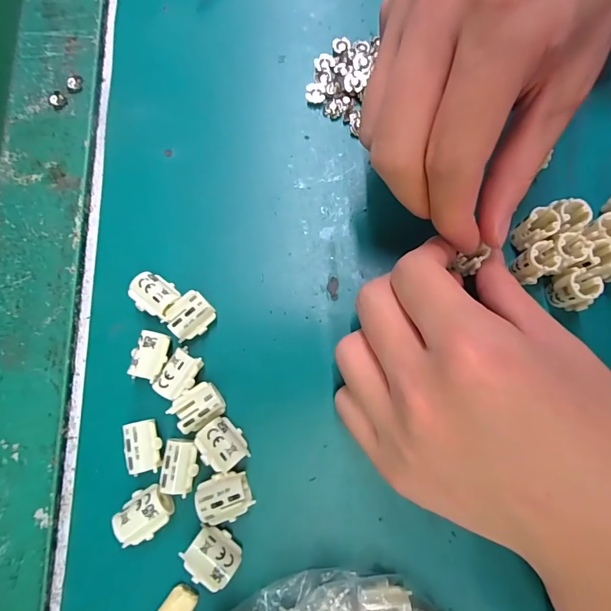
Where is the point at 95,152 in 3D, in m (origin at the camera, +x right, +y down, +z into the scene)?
(-0.117, -0.085, 0.216)

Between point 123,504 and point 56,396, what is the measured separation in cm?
6.1

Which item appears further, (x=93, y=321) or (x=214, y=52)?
(x=214, y=52)

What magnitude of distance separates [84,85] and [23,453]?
0.654 ft

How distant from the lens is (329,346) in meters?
0.196

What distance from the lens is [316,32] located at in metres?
0.232

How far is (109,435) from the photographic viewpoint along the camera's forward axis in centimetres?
18.4

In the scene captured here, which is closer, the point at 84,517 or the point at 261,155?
the point at 84,517

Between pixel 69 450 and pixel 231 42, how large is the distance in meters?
0.239

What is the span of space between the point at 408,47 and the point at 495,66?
30mm

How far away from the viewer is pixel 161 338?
18.3 cm

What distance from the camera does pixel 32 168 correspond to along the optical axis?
0.211 meters

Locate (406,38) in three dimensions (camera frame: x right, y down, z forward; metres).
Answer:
(0.035, -0.091, 0.132)

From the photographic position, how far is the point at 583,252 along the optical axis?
0.181 m

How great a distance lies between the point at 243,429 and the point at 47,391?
97mm

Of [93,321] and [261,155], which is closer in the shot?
[93,321]

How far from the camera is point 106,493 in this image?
0.177 meters

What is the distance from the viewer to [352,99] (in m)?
0.220

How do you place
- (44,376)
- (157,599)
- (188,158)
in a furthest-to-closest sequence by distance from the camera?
(188,158), (44,376), (157,599)

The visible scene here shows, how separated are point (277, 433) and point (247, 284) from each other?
75 mm

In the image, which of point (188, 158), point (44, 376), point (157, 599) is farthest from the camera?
point (188, 158)

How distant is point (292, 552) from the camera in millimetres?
172

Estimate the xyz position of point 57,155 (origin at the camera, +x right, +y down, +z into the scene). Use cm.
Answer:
(-13.7, -8.3, 21.4)
